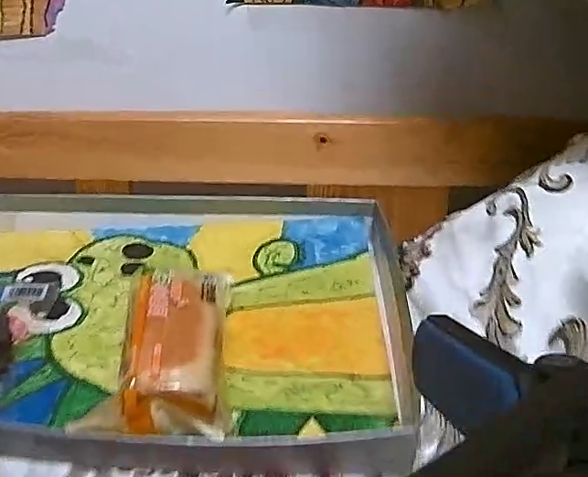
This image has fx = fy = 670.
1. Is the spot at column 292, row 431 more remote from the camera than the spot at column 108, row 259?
nope
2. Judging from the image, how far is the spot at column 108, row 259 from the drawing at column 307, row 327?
17.1 cm
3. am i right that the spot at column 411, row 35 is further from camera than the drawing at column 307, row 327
yep
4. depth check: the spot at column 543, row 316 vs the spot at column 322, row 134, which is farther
the spot at column 322, row 134
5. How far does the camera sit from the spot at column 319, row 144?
53.1 cm
